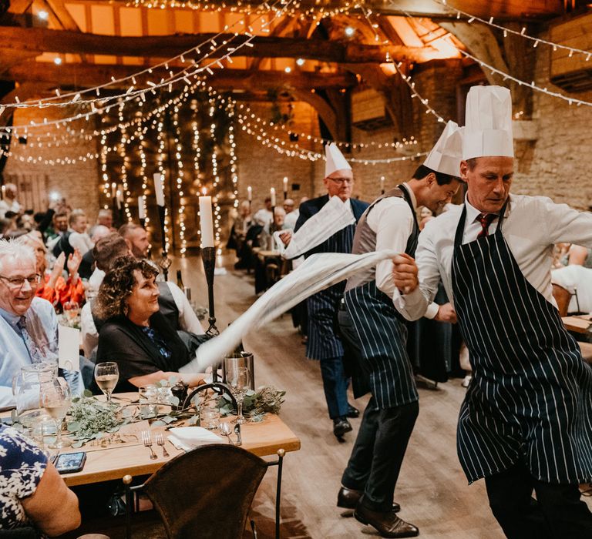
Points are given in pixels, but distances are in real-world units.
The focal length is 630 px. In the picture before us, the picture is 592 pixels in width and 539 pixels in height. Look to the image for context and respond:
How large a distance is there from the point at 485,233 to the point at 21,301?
1.95 metres

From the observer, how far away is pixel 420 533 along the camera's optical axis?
9.09ft

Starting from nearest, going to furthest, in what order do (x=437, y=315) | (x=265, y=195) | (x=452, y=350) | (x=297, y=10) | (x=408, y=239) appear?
(x=437, y=315), (x=408, y=239), (x=452, y=350), (x=297, y=10), (x=265, y=195)

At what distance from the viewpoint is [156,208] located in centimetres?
1537

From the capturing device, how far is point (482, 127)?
6.28ft

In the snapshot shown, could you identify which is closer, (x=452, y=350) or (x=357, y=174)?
(x=452, y=350)

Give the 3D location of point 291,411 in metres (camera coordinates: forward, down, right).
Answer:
(4.40, 1.00, -0.03)

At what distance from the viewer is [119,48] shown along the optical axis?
980 centimetres

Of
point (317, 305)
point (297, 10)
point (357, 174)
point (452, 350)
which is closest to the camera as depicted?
point (317, 305)

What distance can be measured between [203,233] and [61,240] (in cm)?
465

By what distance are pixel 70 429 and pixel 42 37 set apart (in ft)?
28.2

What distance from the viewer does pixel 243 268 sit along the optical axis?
40.5 ft

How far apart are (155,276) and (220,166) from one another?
12643 millimetres

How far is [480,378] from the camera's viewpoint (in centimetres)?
195

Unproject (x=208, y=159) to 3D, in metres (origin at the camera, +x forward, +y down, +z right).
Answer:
(15.12, -2.67, -2.11)

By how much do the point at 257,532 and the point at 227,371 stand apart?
3.18ft

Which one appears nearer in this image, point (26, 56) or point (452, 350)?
point (452, 350)

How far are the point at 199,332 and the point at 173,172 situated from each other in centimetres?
1184

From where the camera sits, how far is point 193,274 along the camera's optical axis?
1131 centimetres

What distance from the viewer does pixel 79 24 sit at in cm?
1289

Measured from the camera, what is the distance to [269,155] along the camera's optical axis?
16109 millimetres

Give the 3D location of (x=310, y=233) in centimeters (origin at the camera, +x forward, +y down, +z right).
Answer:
(405, -23, 9)

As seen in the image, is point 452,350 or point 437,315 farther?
point 452,350
